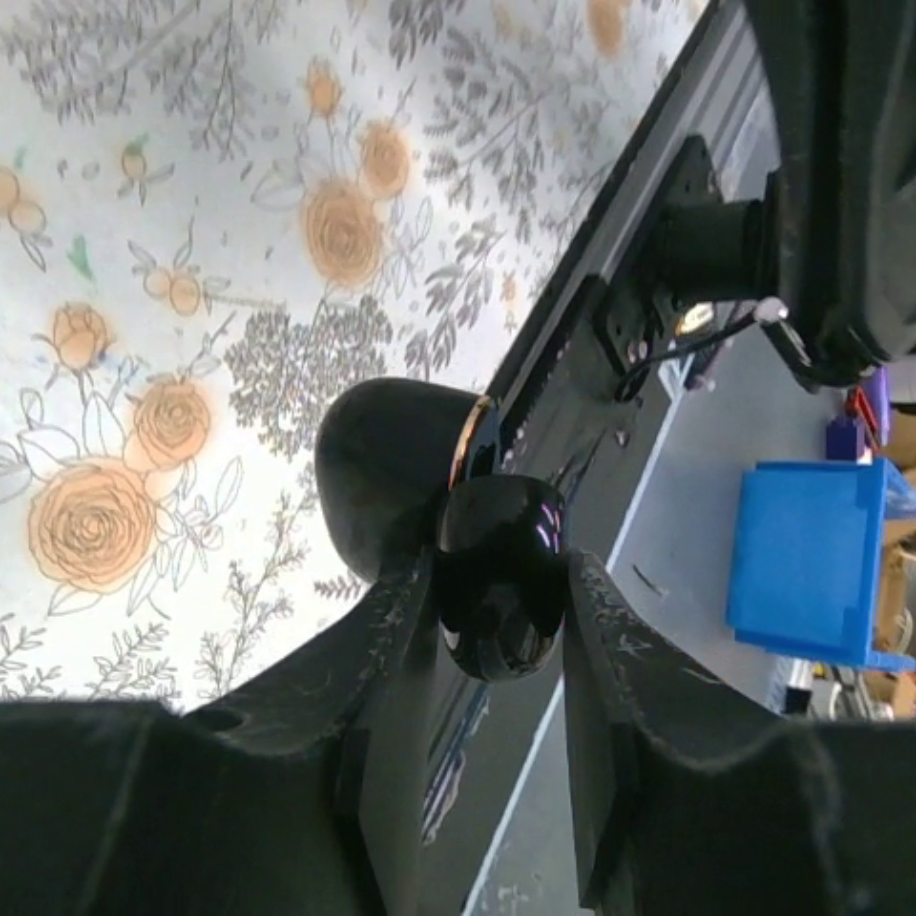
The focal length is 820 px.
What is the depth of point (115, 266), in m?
0.252
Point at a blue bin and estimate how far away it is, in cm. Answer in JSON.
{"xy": [806, 558], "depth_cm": 62.8}
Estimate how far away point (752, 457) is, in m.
0.697
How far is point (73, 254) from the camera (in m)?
0.242
